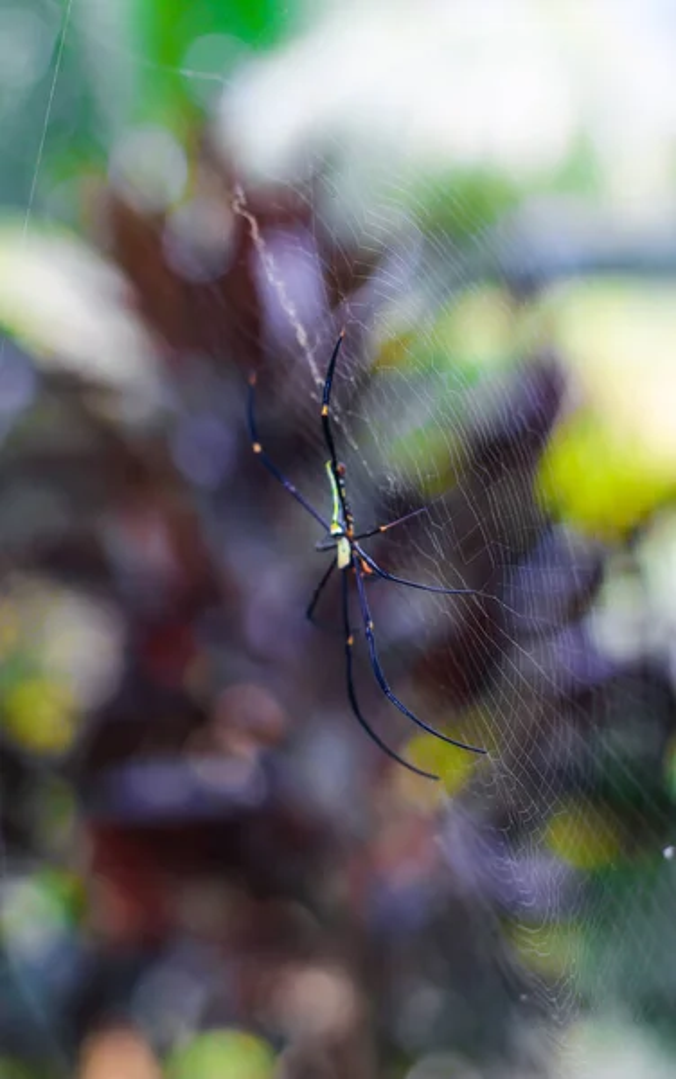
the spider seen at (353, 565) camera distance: 39.1 cm
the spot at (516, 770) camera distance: 32.7 cm
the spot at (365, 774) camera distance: 45.2 cm
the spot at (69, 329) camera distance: 51.4 cm
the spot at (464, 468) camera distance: 31.5 cm
